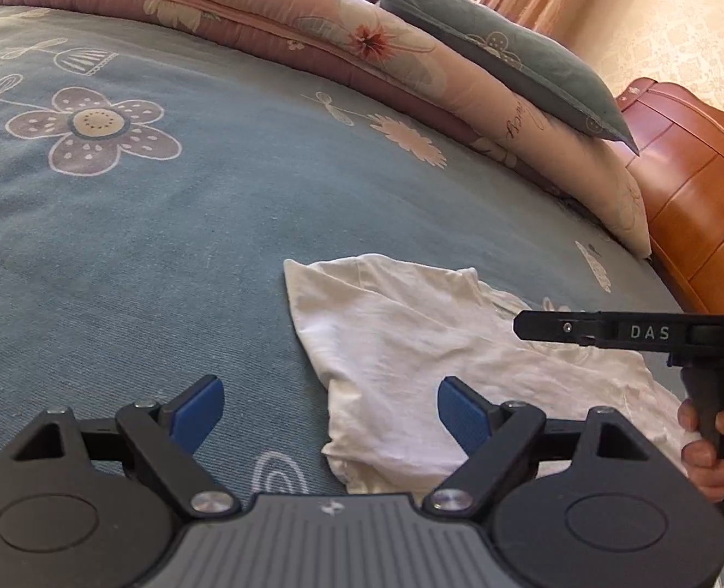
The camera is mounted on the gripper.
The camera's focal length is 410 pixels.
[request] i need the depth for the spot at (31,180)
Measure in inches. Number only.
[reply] 8.2
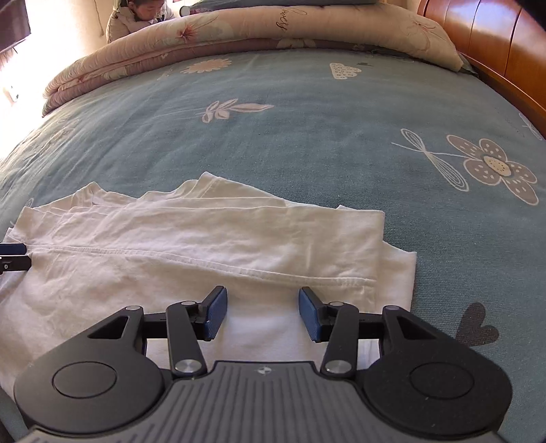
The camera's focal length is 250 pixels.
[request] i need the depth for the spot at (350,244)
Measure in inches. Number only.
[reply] 6.1
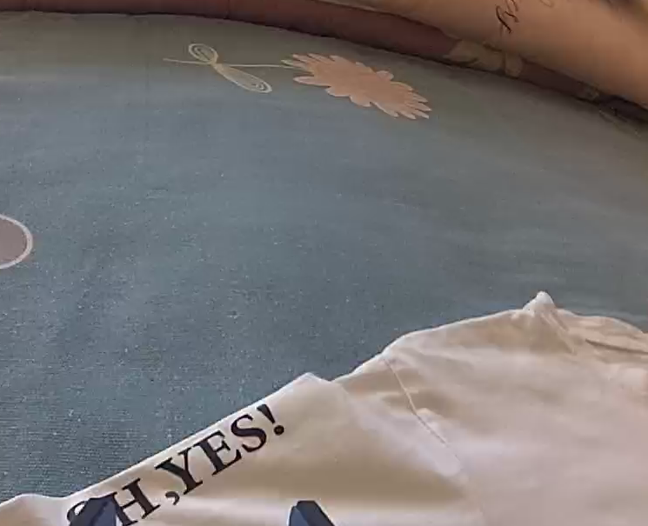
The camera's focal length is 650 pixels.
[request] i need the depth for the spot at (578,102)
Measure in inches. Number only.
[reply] 34.7
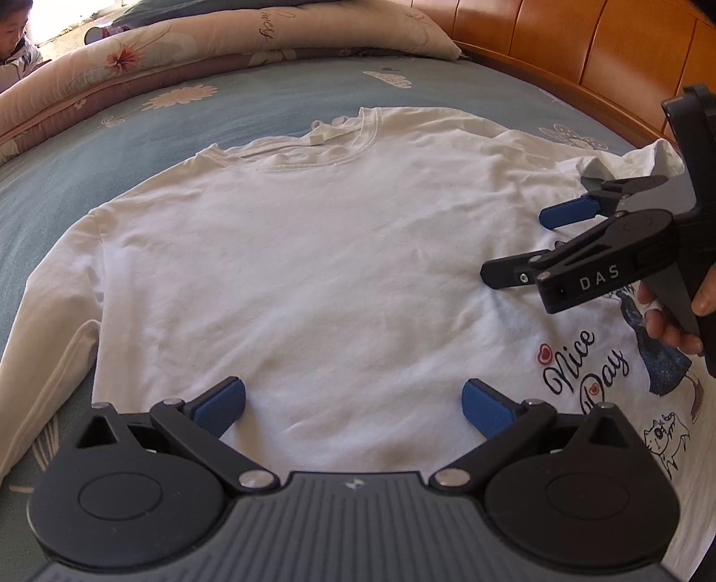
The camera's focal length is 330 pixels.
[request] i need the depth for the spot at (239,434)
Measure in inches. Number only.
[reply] 5.1
